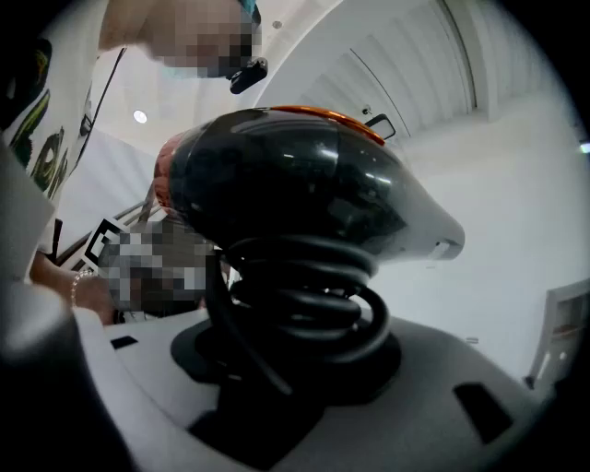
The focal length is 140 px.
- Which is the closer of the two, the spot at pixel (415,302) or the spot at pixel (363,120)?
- The spot at pixel (415,302).
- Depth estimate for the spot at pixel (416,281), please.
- 90.9 cm.
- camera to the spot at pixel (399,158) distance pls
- 116.9 cm.
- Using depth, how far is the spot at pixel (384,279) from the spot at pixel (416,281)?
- 28.6 cm.
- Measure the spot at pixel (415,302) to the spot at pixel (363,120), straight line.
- 170.5 cm.
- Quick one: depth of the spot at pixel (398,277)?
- 104.3 cm.
